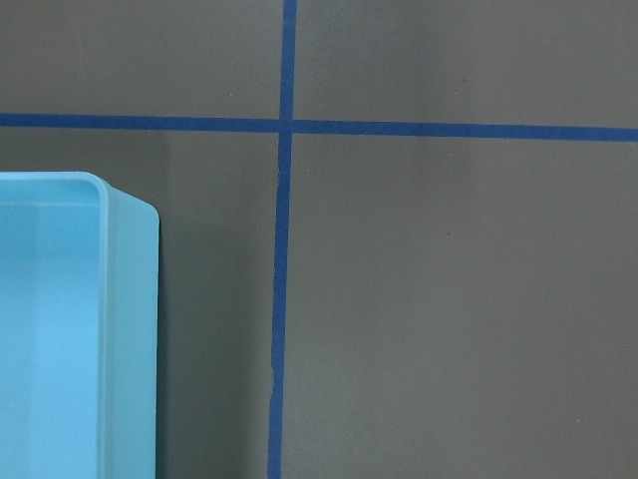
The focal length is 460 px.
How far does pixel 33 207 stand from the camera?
357 millimetres

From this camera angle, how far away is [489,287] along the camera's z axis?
360 millimetres

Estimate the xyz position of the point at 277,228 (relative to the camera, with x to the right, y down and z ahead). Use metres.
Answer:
(-0.033, -0.008, 0.361)

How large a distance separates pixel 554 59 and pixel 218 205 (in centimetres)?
28.8

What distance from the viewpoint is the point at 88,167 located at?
14.24 inches

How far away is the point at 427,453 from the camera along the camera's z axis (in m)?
0.359

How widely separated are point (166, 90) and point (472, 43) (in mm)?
243

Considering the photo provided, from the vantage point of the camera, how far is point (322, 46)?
14.24 inches

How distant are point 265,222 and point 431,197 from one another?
131 mm

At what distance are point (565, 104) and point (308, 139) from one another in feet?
0.669

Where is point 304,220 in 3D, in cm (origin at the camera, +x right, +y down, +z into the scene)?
(-1.2, -1.4, 36.1)

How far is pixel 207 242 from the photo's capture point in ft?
1.184

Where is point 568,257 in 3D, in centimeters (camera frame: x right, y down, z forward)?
(19.5, 1.6, 36.0)

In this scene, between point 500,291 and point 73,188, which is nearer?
point 73,188

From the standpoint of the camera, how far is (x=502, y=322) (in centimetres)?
36.0

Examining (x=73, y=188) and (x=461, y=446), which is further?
(x=461, y=446)

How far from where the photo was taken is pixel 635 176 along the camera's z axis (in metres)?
0.360

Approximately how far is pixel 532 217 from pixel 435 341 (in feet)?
0.407

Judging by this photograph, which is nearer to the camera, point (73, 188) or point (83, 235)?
point (73, 188)

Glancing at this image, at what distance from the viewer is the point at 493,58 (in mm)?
361

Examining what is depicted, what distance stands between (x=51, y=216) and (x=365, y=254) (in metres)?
0.247
